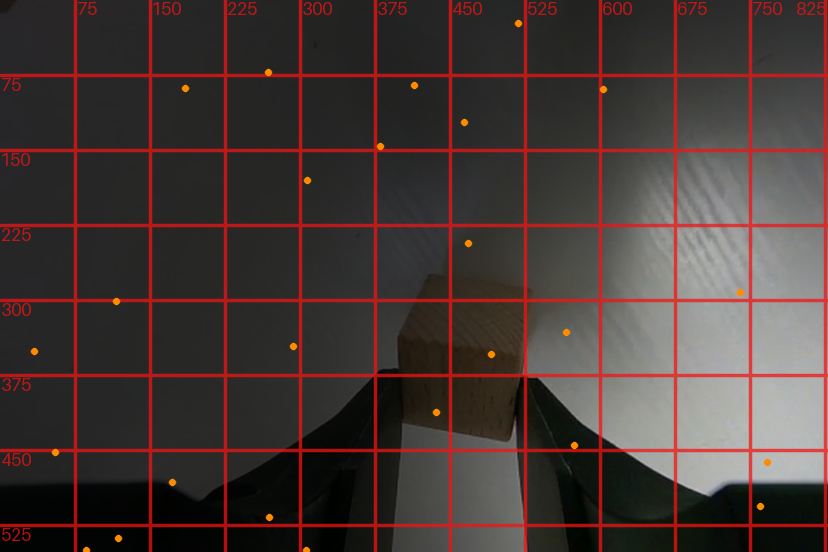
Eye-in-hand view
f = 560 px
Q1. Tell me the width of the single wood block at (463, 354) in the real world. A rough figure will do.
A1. around 0.03 m

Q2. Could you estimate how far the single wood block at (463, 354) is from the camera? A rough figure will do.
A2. around 0.13 m

